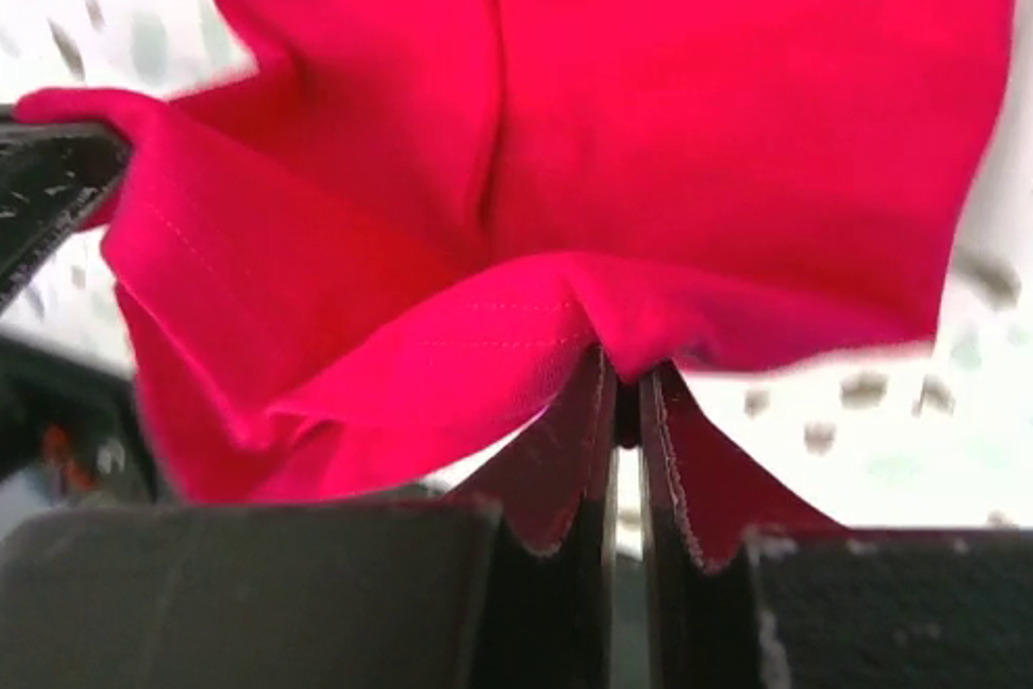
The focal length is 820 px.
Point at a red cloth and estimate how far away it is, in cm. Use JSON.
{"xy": [631, 38], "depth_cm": 20.0}
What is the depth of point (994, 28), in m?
0.17
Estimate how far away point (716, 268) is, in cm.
21.1
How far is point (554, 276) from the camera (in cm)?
14.6
